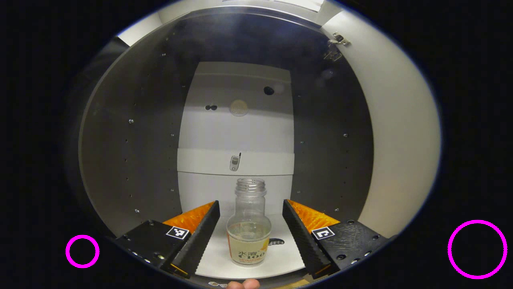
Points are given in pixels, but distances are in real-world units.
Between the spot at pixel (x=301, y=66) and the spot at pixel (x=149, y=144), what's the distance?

19.0 in.

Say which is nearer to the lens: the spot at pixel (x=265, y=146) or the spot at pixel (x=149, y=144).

The spot at pixel (x=149, y=144).

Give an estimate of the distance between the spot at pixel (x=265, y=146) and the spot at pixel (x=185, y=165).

9.8 in.

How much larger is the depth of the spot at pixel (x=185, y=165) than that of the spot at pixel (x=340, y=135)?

5.4 in.

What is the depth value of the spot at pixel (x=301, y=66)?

12.9 in.

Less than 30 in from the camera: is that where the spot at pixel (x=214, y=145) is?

Yes.

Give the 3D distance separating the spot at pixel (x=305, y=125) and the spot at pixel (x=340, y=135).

5.4 in.

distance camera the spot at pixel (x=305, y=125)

12.9 in.

